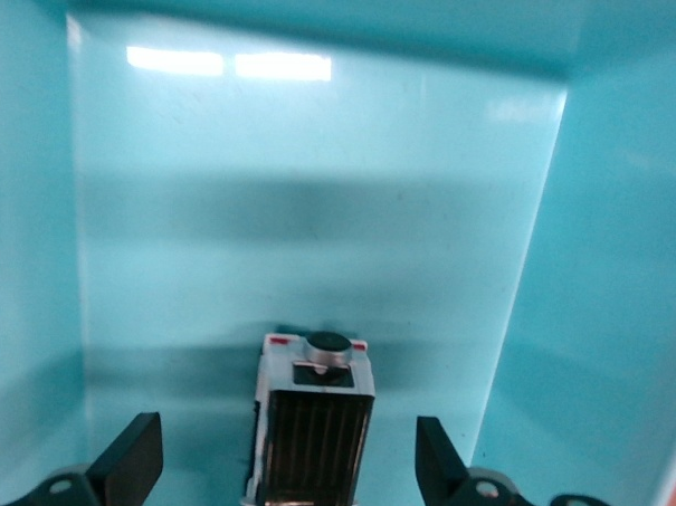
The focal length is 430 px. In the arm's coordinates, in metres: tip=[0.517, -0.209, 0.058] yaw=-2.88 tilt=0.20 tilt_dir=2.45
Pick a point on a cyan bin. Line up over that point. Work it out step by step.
Cyan bin: pixel (28, 223)
Spot straight below the gripper: (290, 405)
Gap right in the picture ≈ -0.094 m
Gap up in the picture ≈ 0.076 m
Picture right, in the arm's axes = (cos(yaw), sin(yaw)) = (cos(-2.88), sin(-2.88)) = (-0.966, -0.259)
Picture up, in the arm's axes = (-sin(yaw), cos(yaw)) = (0.259, -0.966)
Move = gap right * picture right + gap up * picture up = -0.094 * (-0.966, -0.259) + 0.076 * (0.259, -0.966) = (0.110, -0.049) m
New position = tip + move = (0.517, -0.209) + (0.110, -0.049) = (0.627, -0.258) m
Length of the move = sqrt(0.110^2 + (-0.049)^2) = 0.120 m
Already lined up (within 0.02 m)? 0.120 >= 0.02, so no
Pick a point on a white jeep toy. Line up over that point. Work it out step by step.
White jeep toy: pixel (313, 433)
Spot straight below the gripper: (290, 405)
Gap right in the picture ≈ 0.009 m
Gap up in the picture ≈ -0.015 m
Picture right, in the arm's axes = (cos(yaw), sin(yaw)) = (cos(-2.88), sin(-2.88)) = (-0.966, -0.259)
Picture up, in the arm's axes = (-sin(yaw), cos(yaw)) = (0.259, -0.966)
Move = gap right * picture right + gap up * picture up = 0.009 * (-0.966, -0.259) + (-0.015) * (0.259, -0.966) = (-0.013, 0.012) m
New position = tip + move = (0.517, -0.209) + (-0.013, 0.012) = (0.504, -0.197) m
Length of the move = sqrt((-0.013)^2 + 0.012^2) = 0.018 m
Already lined up (within 0.02 m)? 0.018 < 0.02, so yes
